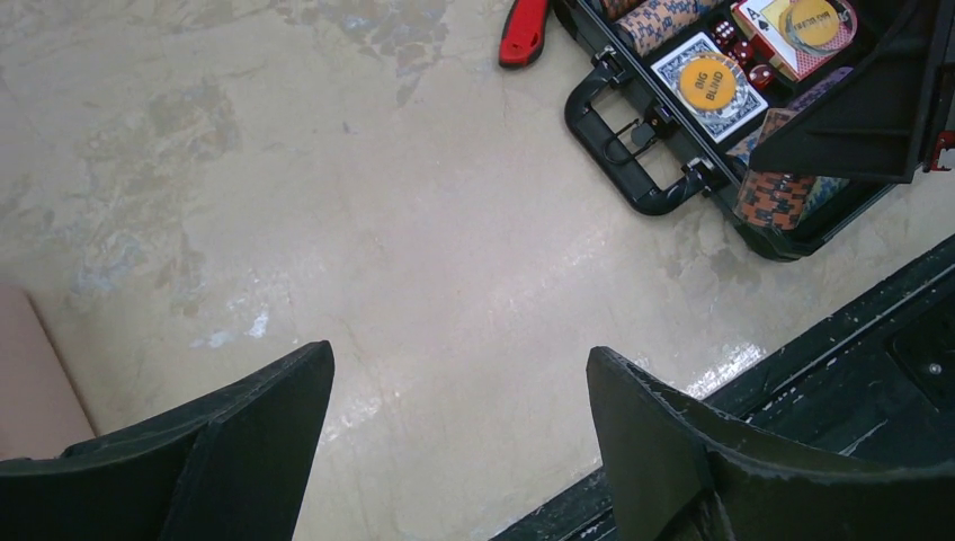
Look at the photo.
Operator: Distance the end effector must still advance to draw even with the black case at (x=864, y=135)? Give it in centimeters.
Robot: 14 centimeters
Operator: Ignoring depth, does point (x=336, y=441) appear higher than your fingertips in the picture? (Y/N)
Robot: N
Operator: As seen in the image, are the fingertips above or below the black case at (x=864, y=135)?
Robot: below
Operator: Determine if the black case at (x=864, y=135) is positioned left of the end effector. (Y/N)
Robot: N
